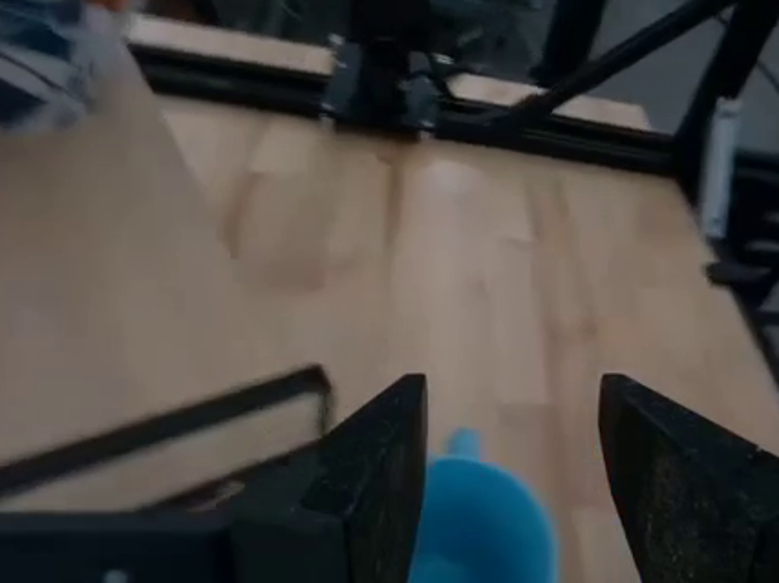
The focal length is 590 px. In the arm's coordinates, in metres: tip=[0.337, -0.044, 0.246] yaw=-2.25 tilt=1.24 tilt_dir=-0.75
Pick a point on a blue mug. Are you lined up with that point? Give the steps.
Blue mug: at (483, 545)
Spot straight below the gripper: below the image
Error right in the image ≈ 0.039 m
Error up in the image ≈ 0.083 m
Image right, in the arm's axes = (cos(yaw), sin(yaw)) = (cos(-2.25), sin(-2.25)) = (-0.628, -0.778)
Image up, in the arm's axes = (-sin(yaw), cos(yaw)) = (0.778, -0.628)
Move = error right × image right + error up × image up = 0.039 × (-0.628, -0.778) + 0.083 × (0.778, -0.628) = (0.040, -0.082) m
Goal = tip + move = (0.337, -0.044) + (0.040, -0.082) = (0.377, -0.126) m
Length of the move = √(0.040² + (-0.082)²) = 0.091 m
Lined up (within 0.02 m)? 0.091 ≥ 0.02, so no
